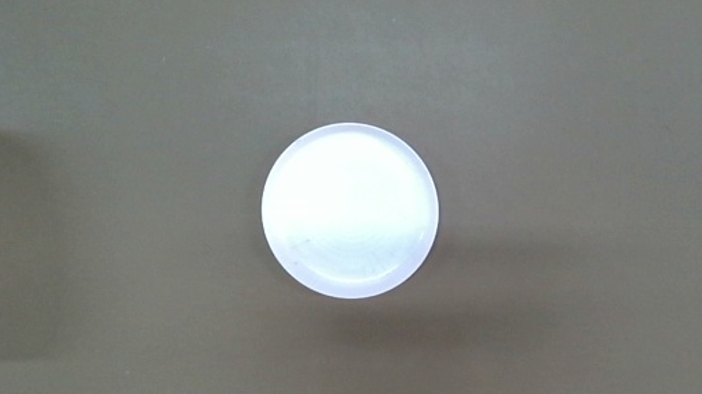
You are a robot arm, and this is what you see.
Question: Could you tell me whether the pale pink plate at 351,209 would fit into a gap 11 cm wide?
[A] No
[B] Yes
Answer: [A]

Question: please estimate depth for the pale pink plate at 351,209
[A] 97.1 cm
[B] 32.4 cm
[C] 56.1 cm
[D] 18.7 cm
Answer: [C]

